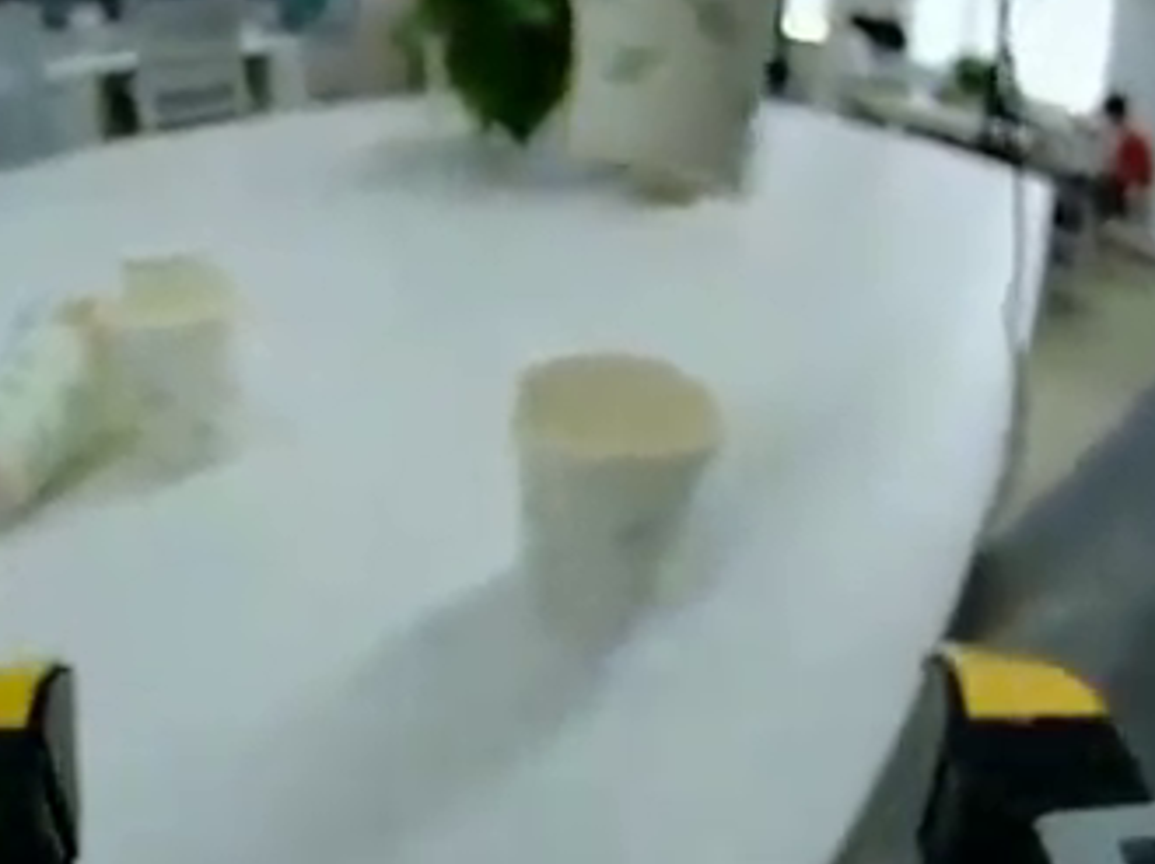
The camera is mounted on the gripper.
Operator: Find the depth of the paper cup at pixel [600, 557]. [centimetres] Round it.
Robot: 25 cm
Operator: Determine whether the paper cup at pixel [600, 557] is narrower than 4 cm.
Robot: no
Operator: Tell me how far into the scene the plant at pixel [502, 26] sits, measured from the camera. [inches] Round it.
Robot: 29 in
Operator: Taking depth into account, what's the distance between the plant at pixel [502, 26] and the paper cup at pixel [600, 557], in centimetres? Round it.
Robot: 64 cm
